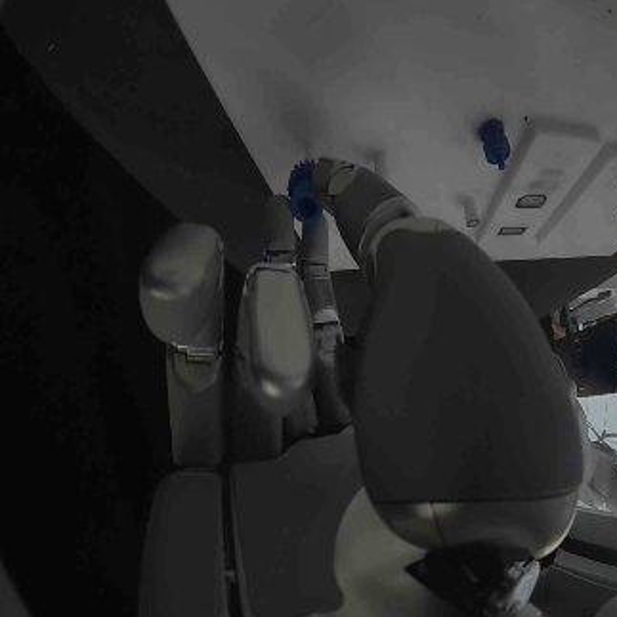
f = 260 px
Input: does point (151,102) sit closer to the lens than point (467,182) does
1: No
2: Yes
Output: 2
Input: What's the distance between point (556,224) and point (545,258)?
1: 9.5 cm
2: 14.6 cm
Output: 1
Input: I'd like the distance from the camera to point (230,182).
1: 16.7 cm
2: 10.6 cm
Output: 1
